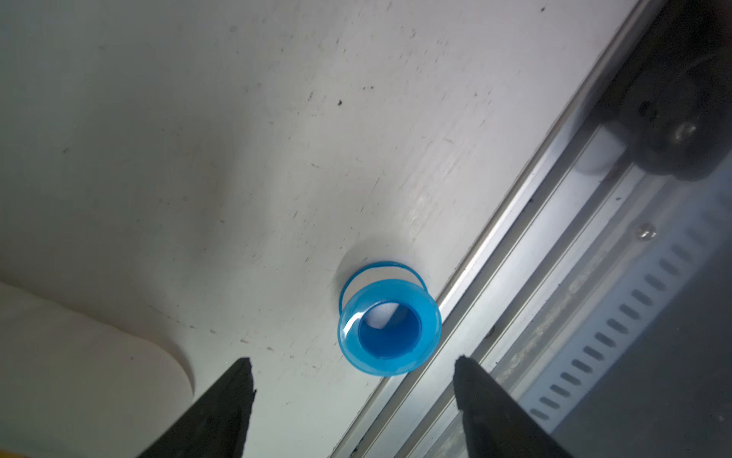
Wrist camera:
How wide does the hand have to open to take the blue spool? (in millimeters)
Around 51 millimeters
